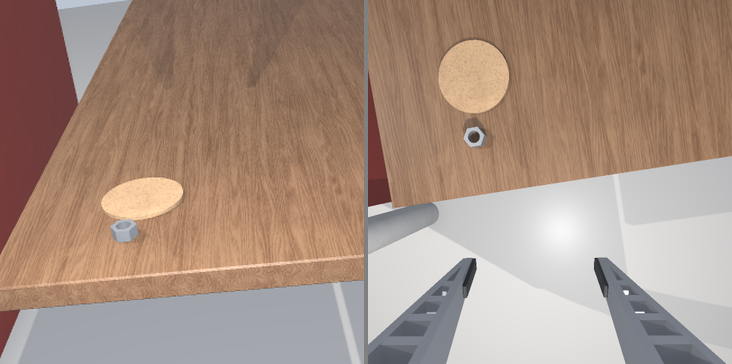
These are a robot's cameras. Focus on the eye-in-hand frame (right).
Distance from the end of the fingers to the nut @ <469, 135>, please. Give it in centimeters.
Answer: 30.3 cm from the fingertips.
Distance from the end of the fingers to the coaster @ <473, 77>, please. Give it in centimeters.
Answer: 33.7 cm from the fingertips.
